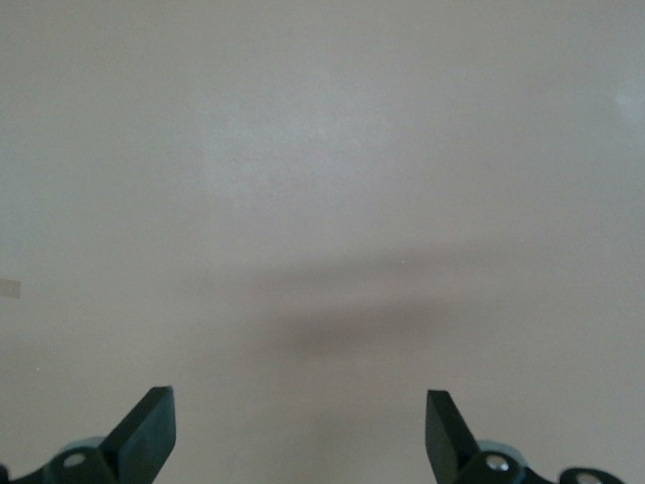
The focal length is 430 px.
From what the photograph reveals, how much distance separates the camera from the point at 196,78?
0.546 meters

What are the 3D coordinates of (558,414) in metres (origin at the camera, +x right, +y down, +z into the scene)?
(0.336, 0.246, 0.597)

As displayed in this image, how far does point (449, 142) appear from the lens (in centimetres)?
55.5

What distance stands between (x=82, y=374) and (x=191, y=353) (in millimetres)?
155

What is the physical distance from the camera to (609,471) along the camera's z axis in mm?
604

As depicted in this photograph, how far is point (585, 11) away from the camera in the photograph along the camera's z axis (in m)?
0.534

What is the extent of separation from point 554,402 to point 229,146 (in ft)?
1.876

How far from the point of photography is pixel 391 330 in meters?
0.584

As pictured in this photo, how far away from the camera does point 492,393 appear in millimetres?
594

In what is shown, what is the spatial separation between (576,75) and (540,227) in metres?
0.201

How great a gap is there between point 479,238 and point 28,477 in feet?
1.794

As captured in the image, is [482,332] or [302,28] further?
[482,332]

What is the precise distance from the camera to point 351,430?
23.65 inches

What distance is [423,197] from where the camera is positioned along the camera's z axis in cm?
56.3

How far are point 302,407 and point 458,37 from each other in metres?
0.534

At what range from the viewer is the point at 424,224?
1.861ft

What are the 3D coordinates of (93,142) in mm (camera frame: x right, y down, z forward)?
(-295, -128, 555)

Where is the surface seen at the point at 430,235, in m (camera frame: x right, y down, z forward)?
(0.145, -0.009, 0.569)

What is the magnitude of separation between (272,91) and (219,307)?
0.292 metres
